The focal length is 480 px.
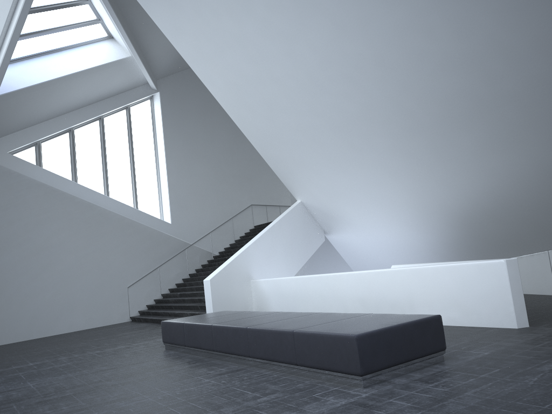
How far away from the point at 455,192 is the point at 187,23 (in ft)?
25.4

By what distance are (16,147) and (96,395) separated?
1233cm

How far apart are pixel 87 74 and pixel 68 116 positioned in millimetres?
1886

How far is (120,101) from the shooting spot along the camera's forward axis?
19.4 meters

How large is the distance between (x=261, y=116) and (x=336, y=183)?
10.2ft

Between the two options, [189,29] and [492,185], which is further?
[189,29]

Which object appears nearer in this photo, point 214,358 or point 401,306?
point 214,358

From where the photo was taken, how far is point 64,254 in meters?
16.6

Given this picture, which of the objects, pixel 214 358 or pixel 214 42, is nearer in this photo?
pixel 214 358

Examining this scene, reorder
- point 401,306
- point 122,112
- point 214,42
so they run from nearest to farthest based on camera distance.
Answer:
point 401,306 < point 214,42 < point 122,112

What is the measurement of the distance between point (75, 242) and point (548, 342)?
1506cm

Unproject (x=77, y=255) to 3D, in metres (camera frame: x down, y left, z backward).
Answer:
(1.71, 7.02, -16.90)

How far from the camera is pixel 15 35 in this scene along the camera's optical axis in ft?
40.0

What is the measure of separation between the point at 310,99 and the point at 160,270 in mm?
10952

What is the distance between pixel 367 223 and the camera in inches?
629

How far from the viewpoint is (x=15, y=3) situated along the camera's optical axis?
39.0 ft

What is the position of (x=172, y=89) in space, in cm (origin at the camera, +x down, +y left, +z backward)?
(-530, 469, -2160)

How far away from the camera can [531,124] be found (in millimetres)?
8275

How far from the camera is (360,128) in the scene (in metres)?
11.4

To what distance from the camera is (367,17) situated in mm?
8351

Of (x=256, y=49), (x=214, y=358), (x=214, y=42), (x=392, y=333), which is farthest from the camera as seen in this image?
(x=214, y=42)

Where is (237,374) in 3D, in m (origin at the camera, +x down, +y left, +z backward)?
(2.30, 0.52, -6.56)

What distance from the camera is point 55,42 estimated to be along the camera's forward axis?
15.8 meters
